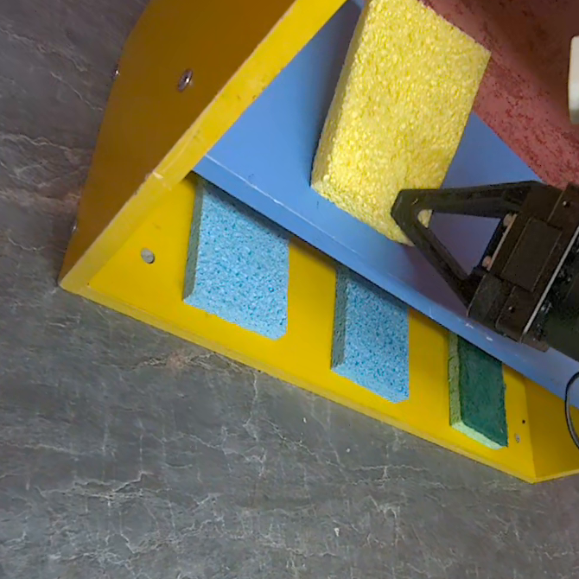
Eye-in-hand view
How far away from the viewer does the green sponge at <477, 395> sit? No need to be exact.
0.56 m

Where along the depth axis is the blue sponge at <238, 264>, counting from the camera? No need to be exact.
0.41 m

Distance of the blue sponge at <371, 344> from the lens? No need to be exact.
0.48 m

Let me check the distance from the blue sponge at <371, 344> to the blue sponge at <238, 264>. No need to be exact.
0.13 m

